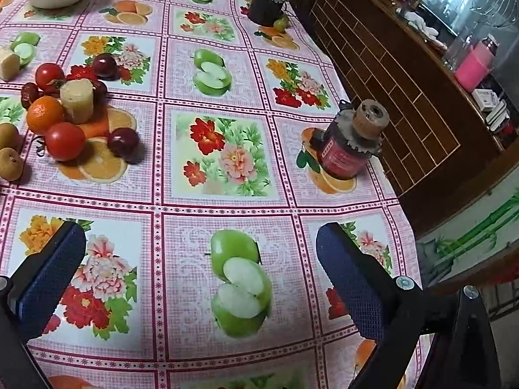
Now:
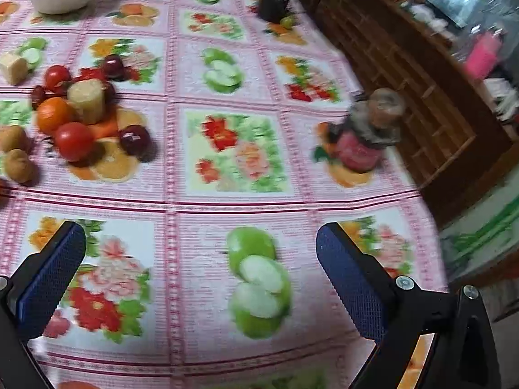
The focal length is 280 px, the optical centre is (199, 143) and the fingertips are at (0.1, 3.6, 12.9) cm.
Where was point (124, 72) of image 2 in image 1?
[115, 71]
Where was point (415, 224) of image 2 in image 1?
[395, 231]
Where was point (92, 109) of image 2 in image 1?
[83, 108]
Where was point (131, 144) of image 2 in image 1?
[120, 147]
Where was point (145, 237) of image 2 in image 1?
[132, 237]
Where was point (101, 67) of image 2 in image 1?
[93, 65]
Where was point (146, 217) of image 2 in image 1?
[133, 218]
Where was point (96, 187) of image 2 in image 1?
[85, 187]
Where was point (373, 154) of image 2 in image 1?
[357, 161]
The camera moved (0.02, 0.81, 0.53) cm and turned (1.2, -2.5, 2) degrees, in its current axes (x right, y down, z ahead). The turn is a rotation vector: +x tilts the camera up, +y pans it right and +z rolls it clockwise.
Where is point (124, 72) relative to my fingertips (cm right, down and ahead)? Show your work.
Match in image 1: (115, 71)
Lens distortion: too large to triangulate
Depth: about 28.9 cm
Right of the camera: about -8.2 cm
Down from the camera: about -7.7 cm
From the fingertips = (right, down, depth) - fingertips = (-8.2, -7.7, 28.9) - (0.1, 3.6, 12.9) = (-8.3, -11.3, 16.0) cm
Between the fingers? no
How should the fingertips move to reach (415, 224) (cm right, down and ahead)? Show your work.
Match in image 1: (395, 231)
Lens distortion: too large to triangulate
Depth: about 22.4 cm
Right of the camera: about 23.0 cm
Down from the camera: about 8.6 cm
From the fingertips = (right, down, depth) - fingertips = (23.0, 8.6, 22.4) - (0.1, 3.6, 12.9) = (22.9, 5.0, 9.5) cm
Between the fingers? no
